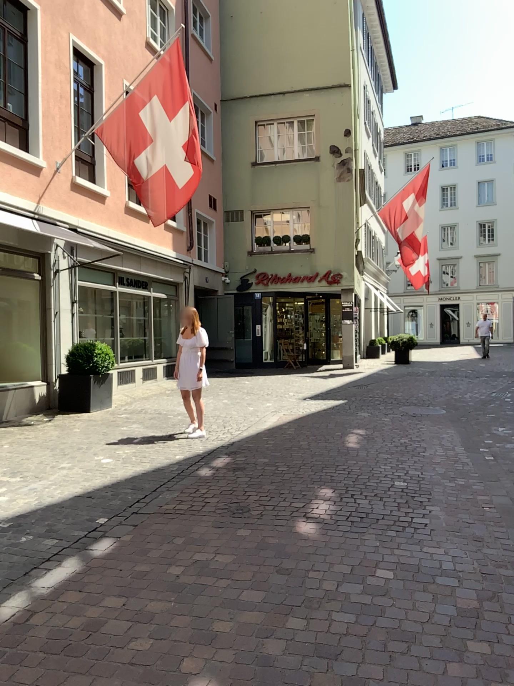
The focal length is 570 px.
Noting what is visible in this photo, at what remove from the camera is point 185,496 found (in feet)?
15.4

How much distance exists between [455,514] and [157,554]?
2.14 metres

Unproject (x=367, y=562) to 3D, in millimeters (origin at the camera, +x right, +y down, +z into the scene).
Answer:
(629, 1282, 3320)

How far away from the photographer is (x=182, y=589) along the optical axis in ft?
9.94

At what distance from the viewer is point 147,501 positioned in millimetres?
4625

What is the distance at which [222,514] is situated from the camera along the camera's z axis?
418 cm

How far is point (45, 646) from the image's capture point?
8.23 ft

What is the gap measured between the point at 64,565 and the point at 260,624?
1373 mm

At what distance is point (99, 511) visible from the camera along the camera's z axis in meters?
4.41

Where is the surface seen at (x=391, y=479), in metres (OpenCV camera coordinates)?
(1.14, 1.18, 4.91)

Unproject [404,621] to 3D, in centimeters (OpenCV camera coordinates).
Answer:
(68, 131, 268)

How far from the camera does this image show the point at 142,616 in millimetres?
2760

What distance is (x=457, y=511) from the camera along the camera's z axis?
421cm

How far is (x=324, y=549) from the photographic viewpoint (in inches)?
138
